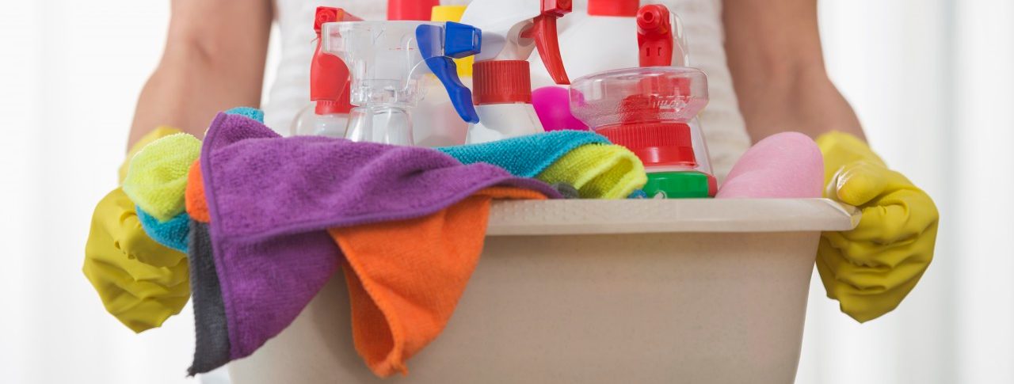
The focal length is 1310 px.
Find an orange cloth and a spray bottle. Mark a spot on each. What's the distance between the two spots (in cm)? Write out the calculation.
Orange cloth: pixel (412, 276), depth ≈ 72.2 cm
Spray bottle: pixel (399, 72), depth ≈ 88.8 cm
Offset across the image ≈ 12.9 cm
Depth offset = 88.8 − 72.2 = 16.6 cm
Distance = √(offset across the image² + depth offset²) = √(12.9² + 16.6²) = 21.0 cm
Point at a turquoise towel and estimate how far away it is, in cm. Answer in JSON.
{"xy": [525, 151], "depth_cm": 80.6}
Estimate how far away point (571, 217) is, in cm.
74.8
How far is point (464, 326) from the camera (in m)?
0.780
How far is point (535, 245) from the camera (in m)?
0.770
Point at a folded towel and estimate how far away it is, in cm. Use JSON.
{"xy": [303, 205], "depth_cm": 71.8}
